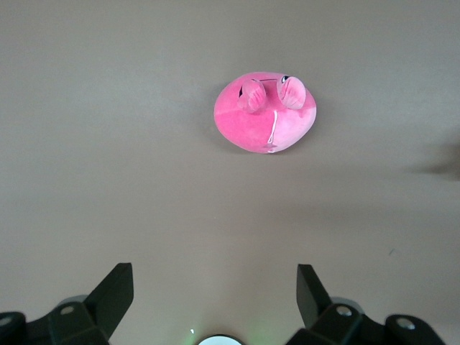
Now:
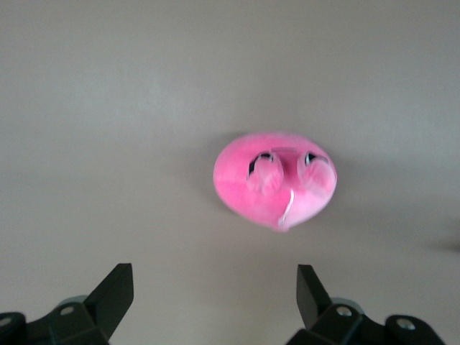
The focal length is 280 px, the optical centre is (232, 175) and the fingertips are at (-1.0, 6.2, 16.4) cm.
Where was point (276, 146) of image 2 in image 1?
[261, 78]
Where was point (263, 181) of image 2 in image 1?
[249, 97]
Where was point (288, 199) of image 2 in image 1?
[273, 118]
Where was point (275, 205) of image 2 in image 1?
[263, 127]
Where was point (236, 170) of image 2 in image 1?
[230, 101]
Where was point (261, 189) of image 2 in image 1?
[248, 103]
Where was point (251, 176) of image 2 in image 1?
[241, 97]
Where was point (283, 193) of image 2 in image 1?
[268, 114]
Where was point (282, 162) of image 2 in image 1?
[264, 87]
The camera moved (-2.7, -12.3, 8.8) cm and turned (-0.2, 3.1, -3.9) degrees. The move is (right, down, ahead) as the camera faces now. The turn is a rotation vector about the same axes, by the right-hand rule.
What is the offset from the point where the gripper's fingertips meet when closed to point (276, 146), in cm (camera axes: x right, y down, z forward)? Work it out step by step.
In image 1: (261, 78)
Lens distortion: small
Without the rotation = (261, 78) rotated by (0.2, -3.1, 3.9) degrees = (252, 79)
Parallax in y = 79 - 146 = -67 px
Pixels from centre = 79 - 175 = -96 px
Depth = (focal length × move down - pixels from centre × move ahead) / parallax = (280 × (-12.3) - (-96) × 8.8) / (-67) = (-3444 - (-844.8)) / (-67) = -2599.2 / (-67) = 38.8 cm
Right of the camera = (x - centre x) × depth / focal length = (276 - 232) × 38.8 / 280 = 6.1 cm
Down from the camera = (y - centre y) × depth / focal length = (146 - 175) × 38.8 / 280 = -4.0 cm
From the fingertips = (right, down, depth) - fingertips = (6.1, -4.0, 38.8) - (-1.0, 6.2, 16.4) = (7.1, -10.2, 22.4) cm
Between the fingers? no
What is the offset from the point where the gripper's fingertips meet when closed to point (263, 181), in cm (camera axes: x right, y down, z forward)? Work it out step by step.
In image 1: (249, 97)
Lens distortion: small
Without the rotation = (249, 97) rotated by (0.2, -3.1, 3.9) degrees = (239, 97)
Parallax in y = 97 - 181 = -84 px
Pixels from centre = 97 - 175 = -78 px
Depth = (focal length × move down - pixels from centre × move ahead) / parallax = (280 × (-12.3) - (-78) × 8.8) / (-84) = (-3444 - (-686.4)) / (-84) = -2757.6 / (-84) = 32.8 cm
Right of the camera = (x - centre x) × depth / focal length = (263 - 232) × 32.8 / 280 = 3.6 cm
Down from the camera = (y - centre y) × depth / focal length = (181 - 175) × 32.8 / 280 = 0.7 cm
From the fingertips = (right, down, depth) - fingertips = (3.6, 0.7, 32.8) - (-1.0, 6.2, 16.4) = (4.6, -5.5, 16.4) cm
Between the fingers? no
